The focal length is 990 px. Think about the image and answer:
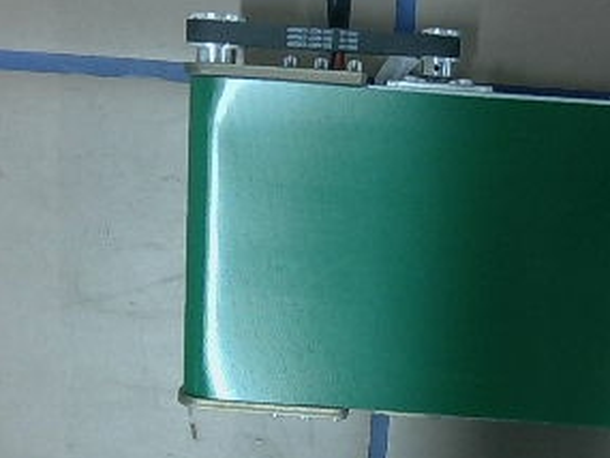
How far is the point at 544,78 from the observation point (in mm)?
500

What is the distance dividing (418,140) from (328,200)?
49mm

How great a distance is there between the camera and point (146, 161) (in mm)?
530

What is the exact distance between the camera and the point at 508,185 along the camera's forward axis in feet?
1.45

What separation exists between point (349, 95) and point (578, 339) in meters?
0.15

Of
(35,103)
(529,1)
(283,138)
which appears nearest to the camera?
(283,138)

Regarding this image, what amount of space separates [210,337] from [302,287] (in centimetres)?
4.9

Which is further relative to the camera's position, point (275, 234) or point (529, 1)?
point (529, 1)

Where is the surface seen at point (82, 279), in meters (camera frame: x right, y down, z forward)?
(-0.119, 0.027, 0.544)

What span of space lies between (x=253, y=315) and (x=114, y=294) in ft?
0.37

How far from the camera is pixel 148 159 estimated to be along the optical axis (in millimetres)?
530

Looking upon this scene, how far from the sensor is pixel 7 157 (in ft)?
1.76

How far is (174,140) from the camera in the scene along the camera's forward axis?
52.7 cm

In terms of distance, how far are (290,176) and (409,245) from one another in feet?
0.20

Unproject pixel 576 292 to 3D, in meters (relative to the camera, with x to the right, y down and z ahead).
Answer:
(0.124, 0.029, 0.445)

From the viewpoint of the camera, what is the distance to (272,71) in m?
0.44

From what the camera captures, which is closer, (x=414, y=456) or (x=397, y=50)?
(x=397, y=50)

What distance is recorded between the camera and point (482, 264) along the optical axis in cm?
44.8

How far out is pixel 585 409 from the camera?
452mm

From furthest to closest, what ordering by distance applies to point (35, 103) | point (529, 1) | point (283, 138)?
point (35, 103)
point (529, 1)
point (283, 138)

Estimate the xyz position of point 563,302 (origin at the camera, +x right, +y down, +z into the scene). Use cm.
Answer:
(11.8, 3.4, 44.6)

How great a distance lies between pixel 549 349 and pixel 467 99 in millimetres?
121
